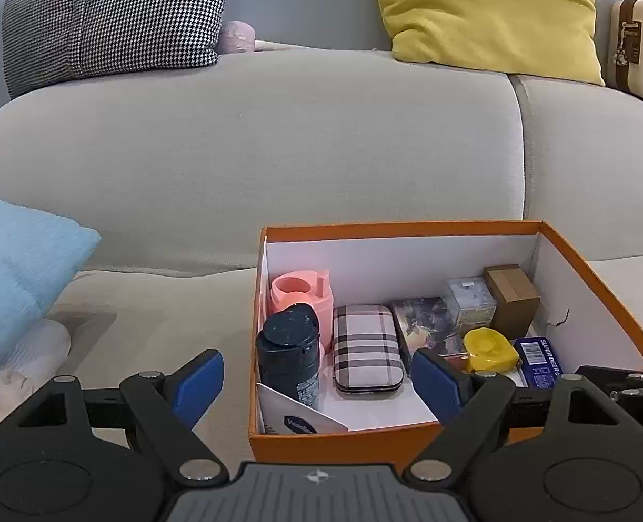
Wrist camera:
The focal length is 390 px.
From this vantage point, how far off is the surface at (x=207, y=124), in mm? 492 millimeters
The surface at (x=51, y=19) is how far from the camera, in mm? 489 millimeters
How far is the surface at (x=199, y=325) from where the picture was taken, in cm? 42.8 centimeters
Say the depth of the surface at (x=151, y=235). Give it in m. 0.525 meters
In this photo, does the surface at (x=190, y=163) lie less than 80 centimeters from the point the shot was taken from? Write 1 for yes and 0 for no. 1
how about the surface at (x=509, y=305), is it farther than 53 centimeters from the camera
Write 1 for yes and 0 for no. 0
